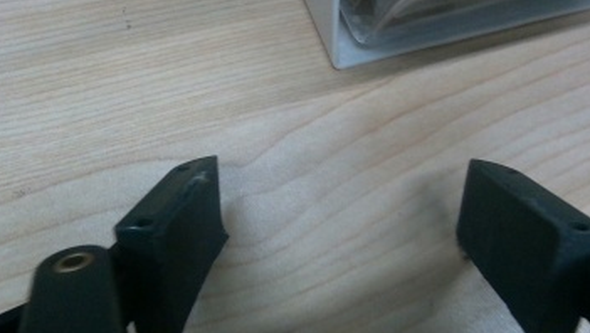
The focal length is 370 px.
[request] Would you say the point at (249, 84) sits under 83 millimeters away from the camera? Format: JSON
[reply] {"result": false}
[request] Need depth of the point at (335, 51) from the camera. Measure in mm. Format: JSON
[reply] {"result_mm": 125}
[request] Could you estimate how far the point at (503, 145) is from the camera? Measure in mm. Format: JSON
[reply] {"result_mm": 115}
